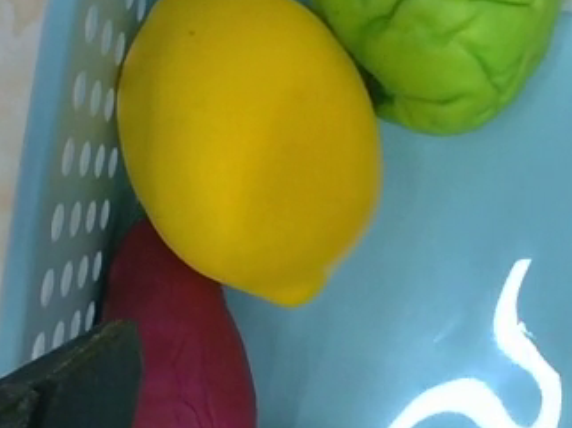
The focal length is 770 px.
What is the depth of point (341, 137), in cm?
19.3
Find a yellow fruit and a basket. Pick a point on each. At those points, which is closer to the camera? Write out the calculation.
Yellow fruit: at (244, 105), depth: about 18.2 cm
Basket: at (553, 210), depth: about 25.8 cm
Depths: 18.2 < 25.8
Closer to the camera: yellow fruit
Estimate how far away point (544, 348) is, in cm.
26.2
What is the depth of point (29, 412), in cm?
10.1
